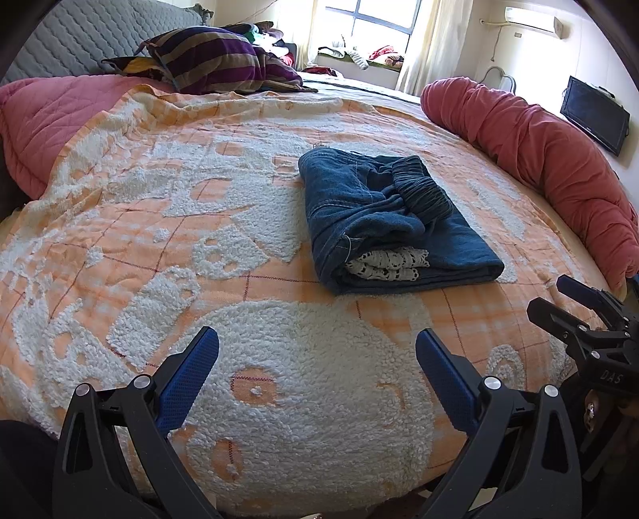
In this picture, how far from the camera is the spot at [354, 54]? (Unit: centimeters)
about 200.5 centimeters

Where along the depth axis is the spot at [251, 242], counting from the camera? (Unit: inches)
about 7.9 inches

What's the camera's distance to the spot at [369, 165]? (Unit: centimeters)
about 25.5 centimeters

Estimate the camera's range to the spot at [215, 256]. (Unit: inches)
about 7.3 inches

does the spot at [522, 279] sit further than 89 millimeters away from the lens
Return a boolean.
true

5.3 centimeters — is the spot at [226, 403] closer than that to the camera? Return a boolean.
false

